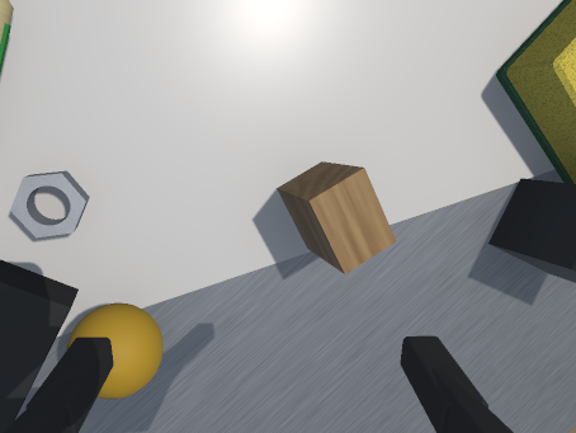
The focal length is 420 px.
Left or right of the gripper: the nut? Left for the nut.
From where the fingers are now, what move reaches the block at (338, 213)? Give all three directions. You'd move 34 mm to the right, 14 mm up and 78 mm forward.
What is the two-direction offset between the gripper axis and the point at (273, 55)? Translate 8 mm to the right and 79 mm up.
